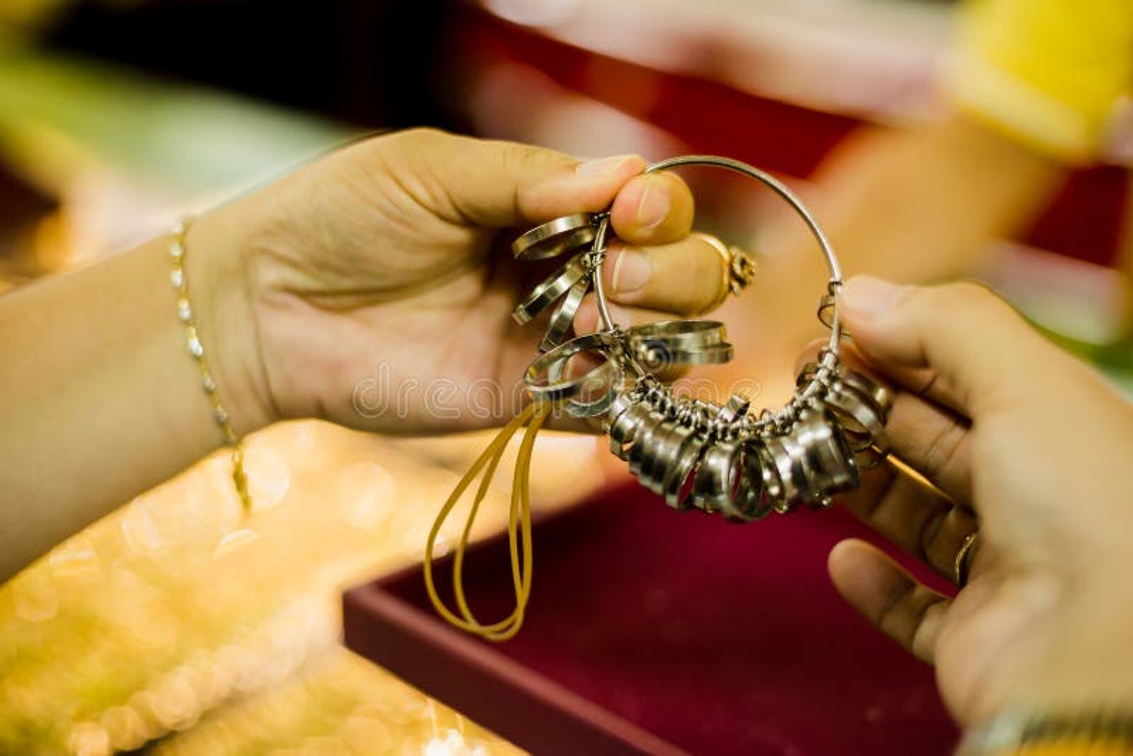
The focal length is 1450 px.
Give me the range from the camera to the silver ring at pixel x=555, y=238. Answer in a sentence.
Along the camera's viewing axis, the silver ring at pixel x=555, y=238 is 349 mm out.
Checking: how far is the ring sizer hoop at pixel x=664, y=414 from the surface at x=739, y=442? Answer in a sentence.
The surface at x=739, y=442 lies at a distance from the ring sizer hoop at pixel x=664, y=414 of about 18 mm.
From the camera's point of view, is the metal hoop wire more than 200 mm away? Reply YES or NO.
YES
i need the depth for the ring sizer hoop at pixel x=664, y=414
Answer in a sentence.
The camera sees the ring sizer hoop at pixel x=664, y=414 at a depth of 325 mm.
